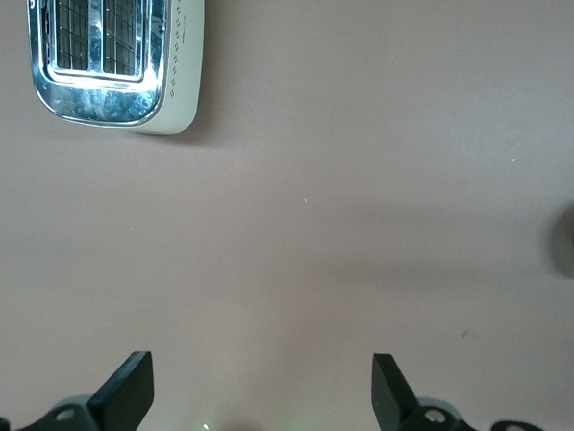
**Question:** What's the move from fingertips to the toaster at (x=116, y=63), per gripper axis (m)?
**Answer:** left 0.192, up 0.242, forward 0.299

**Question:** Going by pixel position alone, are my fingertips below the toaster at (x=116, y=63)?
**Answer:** yes

